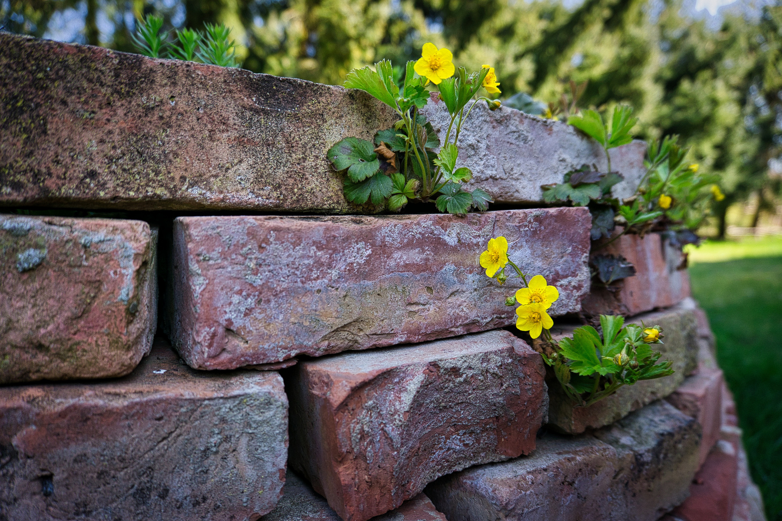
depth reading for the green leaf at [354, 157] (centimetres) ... 30.7
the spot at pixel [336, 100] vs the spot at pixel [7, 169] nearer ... spot at pixel [7, 169]
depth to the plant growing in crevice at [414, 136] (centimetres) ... 31.6
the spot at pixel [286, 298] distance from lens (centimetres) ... 28.5
